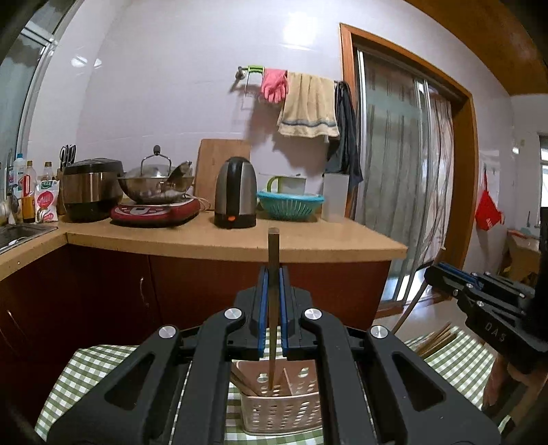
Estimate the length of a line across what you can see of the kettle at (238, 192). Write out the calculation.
True span ≈ 14.1 cm
Endpoints: (215, 192), (256, 193)
Apparent span = √((256 − 215)² + (193 − 192)²) = 41 px
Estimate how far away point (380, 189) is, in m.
1.45
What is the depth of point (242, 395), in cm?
16.5
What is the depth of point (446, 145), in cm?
144.4
